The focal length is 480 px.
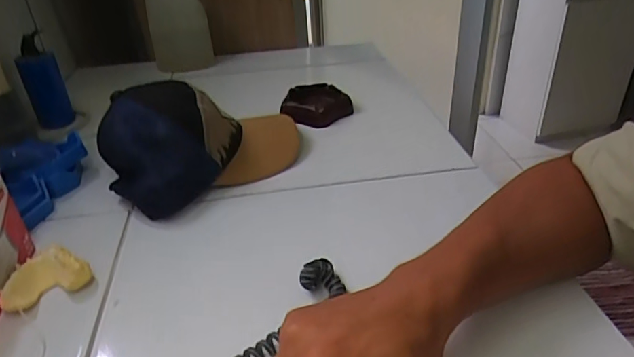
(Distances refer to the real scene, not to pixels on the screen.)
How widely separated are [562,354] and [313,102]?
46.3 cm

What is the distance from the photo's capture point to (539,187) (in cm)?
40.6

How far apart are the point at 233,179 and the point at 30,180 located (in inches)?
8.81

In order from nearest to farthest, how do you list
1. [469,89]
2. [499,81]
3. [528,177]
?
[528,177], [469,89], [499,81]

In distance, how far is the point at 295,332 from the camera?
0.270 metres

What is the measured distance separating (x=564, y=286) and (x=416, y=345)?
0.184 metres

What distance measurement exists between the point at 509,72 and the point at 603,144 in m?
2.235

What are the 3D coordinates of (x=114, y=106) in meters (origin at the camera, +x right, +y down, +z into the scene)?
(-0.223, -0.079, 0.523)

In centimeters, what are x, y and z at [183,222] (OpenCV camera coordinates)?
(-14.4, 4.7, 51.4)

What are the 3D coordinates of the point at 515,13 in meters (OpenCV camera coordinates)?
(0.968, -0.802, 2.322)

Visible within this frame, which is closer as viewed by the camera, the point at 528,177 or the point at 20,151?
the point at 528,177

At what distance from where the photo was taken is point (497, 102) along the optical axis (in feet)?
8.133

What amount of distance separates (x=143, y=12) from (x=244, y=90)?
230 mm

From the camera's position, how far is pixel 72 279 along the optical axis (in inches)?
16.21

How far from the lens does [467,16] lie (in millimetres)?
1245

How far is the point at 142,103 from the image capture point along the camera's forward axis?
523 mm

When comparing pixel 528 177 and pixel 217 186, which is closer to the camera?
pixel 528 177

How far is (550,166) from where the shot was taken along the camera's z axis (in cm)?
42.8

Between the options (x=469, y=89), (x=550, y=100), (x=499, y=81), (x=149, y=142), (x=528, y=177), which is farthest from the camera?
(x=499, y=81)

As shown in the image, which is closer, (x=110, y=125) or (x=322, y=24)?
(x=110, y=125)

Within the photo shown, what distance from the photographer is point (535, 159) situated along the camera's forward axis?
2.157m

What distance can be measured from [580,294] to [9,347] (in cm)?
45.4

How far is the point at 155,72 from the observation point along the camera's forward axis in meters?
0.915
